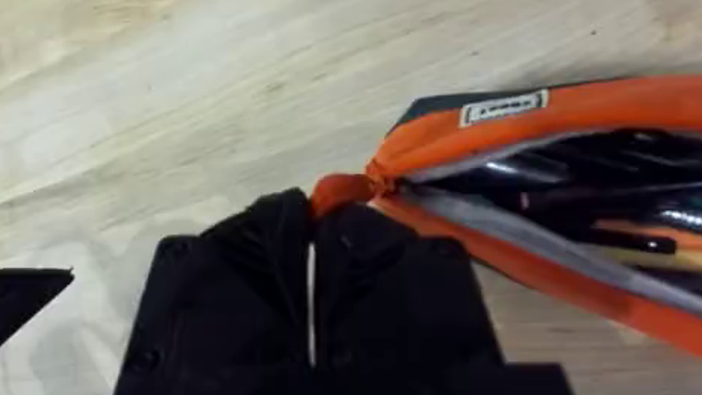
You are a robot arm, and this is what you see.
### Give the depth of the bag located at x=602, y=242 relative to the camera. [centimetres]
25.8

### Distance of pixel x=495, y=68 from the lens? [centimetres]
29.5

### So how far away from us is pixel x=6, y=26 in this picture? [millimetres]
428

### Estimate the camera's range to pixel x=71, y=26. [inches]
15.8

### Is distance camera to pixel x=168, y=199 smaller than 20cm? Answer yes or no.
no

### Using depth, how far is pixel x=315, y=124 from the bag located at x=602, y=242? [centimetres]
16.6

